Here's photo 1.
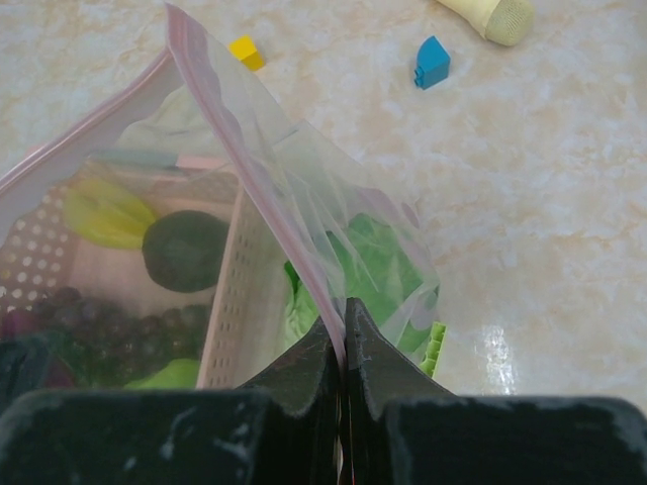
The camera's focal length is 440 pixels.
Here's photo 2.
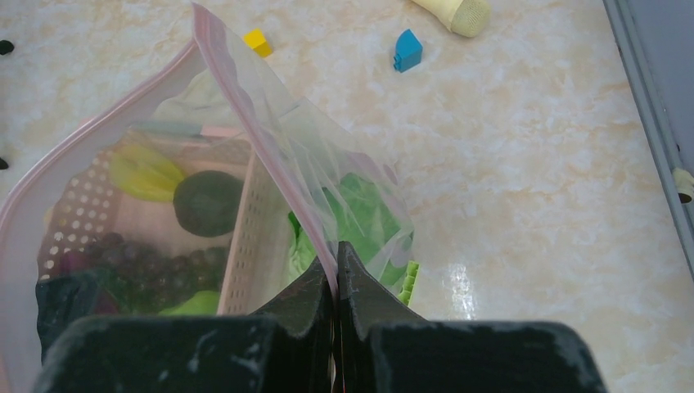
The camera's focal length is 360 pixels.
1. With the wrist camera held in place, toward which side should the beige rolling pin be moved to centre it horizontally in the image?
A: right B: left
B
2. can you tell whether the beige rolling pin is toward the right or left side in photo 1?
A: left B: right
B
